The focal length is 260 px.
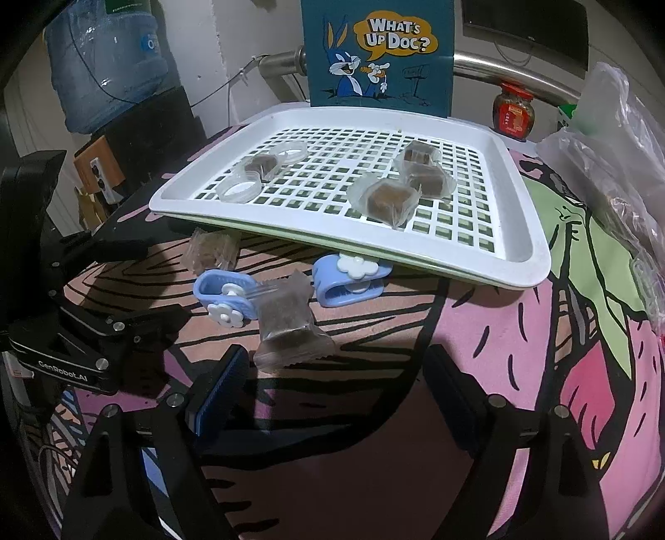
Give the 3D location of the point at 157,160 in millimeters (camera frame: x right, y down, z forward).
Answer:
(-367, -245, 393)

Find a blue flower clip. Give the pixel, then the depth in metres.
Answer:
(227, 297), 0.128 metres

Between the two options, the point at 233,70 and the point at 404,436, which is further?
the point at 233,70

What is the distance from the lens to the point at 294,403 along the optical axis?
11.1cm

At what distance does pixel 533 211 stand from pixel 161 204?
29.2 centimetres

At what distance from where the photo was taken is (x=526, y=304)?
12.9 cm

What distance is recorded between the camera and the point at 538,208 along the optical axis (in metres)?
0.191

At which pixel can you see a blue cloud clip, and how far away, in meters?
(349,281), 0.126 meters

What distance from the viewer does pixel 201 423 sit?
0.062 metres

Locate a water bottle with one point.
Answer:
(104, 62)

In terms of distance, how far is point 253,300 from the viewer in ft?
0.426

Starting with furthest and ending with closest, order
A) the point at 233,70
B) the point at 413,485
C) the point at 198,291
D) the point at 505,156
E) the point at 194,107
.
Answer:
the point at 194,107, the point at 233,70, the point at 505,156, the point at 198,291, the point at 413,485

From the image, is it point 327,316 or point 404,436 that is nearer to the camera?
point 404,436

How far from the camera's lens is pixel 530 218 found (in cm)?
12.9

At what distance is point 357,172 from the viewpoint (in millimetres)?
218

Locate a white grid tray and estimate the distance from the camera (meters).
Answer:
(536, 254), 0.110 meters

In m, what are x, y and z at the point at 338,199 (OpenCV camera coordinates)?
(0.003, -0.061, 0.191)

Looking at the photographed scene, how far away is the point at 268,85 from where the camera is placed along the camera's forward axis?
502 millimetres

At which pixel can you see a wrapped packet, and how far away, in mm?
(212, 249), 161 mm

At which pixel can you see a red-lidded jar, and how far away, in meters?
[513, 110], 0.293 meters

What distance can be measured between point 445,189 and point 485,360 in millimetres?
126

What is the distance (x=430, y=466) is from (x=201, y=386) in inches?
3.97

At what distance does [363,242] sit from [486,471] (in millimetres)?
107
